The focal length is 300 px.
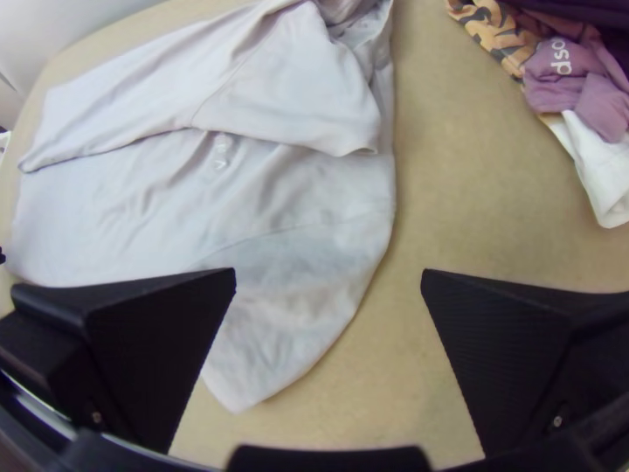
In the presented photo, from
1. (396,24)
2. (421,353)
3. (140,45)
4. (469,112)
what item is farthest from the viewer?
(140,45)

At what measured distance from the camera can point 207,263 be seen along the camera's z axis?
232 mm

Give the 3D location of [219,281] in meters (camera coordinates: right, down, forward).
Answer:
(-0.032, 0.016, 0.097)

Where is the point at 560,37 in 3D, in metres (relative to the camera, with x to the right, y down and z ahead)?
(0.199, -0.154, 0.138)

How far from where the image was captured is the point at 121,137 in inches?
11.42

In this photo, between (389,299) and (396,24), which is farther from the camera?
(396,24)

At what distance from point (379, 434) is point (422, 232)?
0.506 ft

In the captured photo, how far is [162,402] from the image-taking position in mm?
64

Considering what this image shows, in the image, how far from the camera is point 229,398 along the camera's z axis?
182mm

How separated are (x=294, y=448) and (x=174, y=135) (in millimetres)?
304

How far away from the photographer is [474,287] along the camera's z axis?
7.2 centimetres

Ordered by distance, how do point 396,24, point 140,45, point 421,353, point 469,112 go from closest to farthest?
point 421,353 < point 469,112 < point 396,24 < point 140,45

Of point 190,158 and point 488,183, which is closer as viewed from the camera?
point 488,183

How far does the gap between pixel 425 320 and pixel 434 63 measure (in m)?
0.227

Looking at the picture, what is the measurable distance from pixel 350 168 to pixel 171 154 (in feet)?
0.578

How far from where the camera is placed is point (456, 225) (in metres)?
0.201

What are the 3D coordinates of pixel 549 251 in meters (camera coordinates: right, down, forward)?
(0.180, 0.018, 0.180)

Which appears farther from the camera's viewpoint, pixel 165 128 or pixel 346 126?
pixel 165 128

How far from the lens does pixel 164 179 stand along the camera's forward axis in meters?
0.259

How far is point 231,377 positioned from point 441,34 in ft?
1.183

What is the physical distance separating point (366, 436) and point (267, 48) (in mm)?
355

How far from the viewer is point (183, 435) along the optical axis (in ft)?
0.676

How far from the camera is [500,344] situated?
0.198 ft
